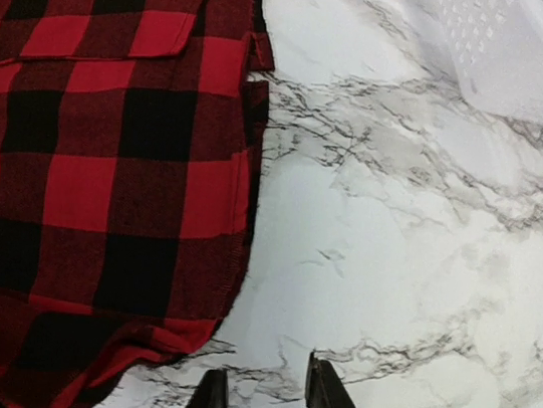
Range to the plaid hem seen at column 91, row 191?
6.3 inches
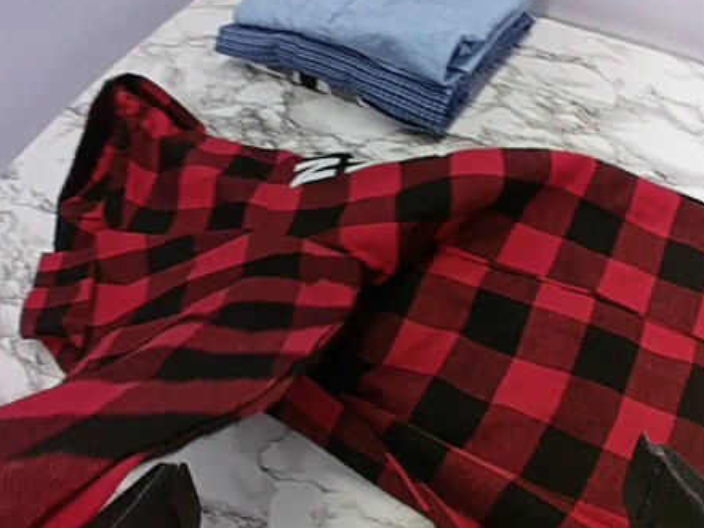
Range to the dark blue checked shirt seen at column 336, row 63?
19.1 inches
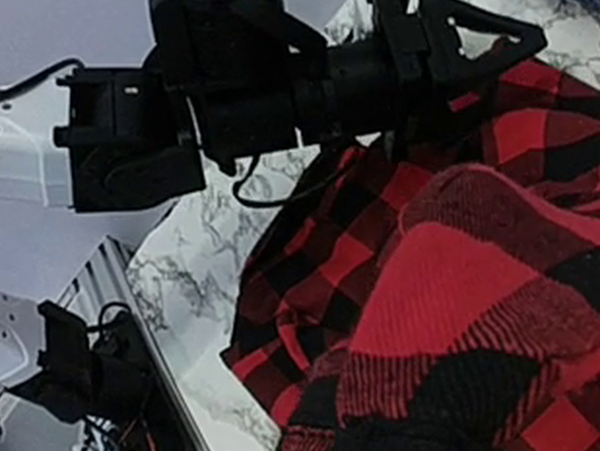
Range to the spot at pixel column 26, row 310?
20.3 inches
